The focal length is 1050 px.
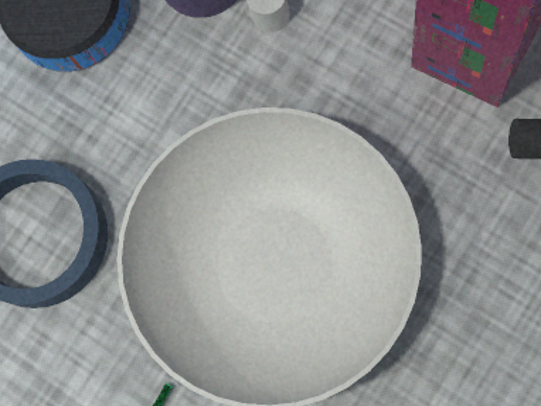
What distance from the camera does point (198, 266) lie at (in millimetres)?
679

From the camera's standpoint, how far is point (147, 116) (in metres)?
0.709

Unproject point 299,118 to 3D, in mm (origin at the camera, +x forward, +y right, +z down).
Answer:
(649, 18, -53)

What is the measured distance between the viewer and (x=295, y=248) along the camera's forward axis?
2.217 ft

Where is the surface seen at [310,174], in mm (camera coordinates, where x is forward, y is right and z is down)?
(676, 26, -18)

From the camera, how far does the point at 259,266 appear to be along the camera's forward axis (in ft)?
2.217

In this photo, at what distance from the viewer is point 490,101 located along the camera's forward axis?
67.8 centimetres

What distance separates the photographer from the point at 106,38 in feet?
2.291

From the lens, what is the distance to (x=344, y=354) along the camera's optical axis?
642mm

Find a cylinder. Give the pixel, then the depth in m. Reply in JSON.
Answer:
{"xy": [268, 4], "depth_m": 0.680}

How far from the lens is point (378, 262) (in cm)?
65.7
